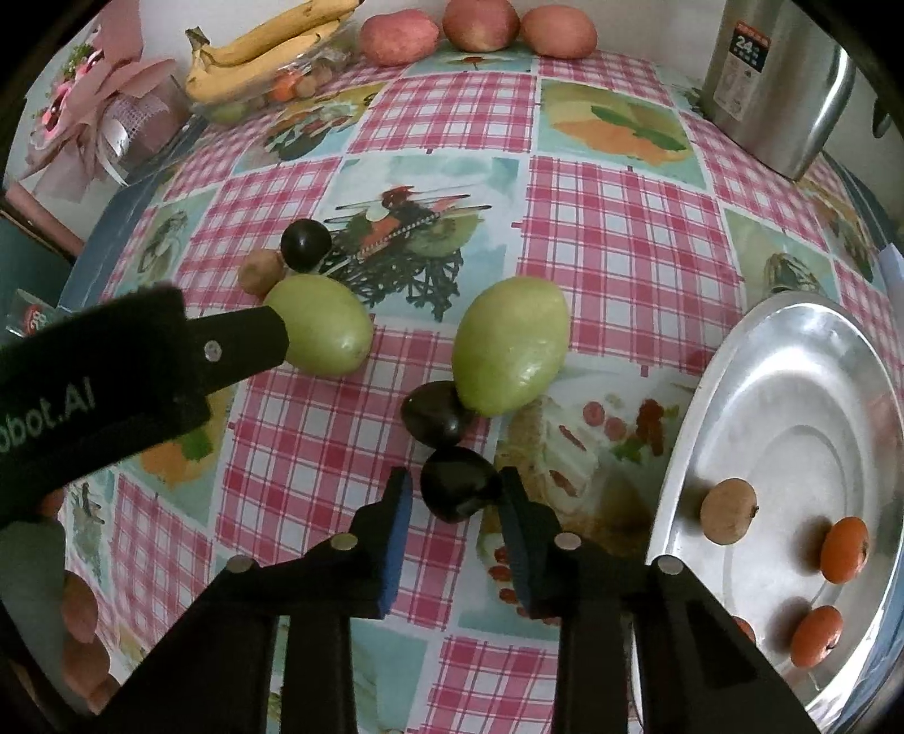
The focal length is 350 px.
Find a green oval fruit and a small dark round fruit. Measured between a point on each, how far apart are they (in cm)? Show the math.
Green oval fruit: at (511, 344), depth ~ 10.8 cm
Small dark round fruit: at (459, 484), depth ~ 11.4 cm
Difference across the image ~ 4.9 cm
Depth difference = 11.4 - 10.8 = 0.6 cm
Straight-line distance = sqrt(difference across the image**2 + depth difference**2) = sqrt(4.9**2 + 0.6**2) = 4.9 cm
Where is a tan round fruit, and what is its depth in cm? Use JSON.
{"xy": [727, 511], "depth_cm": 9.5}
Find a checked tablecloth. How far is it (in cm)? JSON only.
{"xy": [621, 254], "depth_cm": 14.6}
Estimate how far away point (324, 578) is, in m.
0.06
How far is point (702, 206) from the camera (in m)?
0.15
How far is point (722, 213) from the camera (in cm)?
14.4
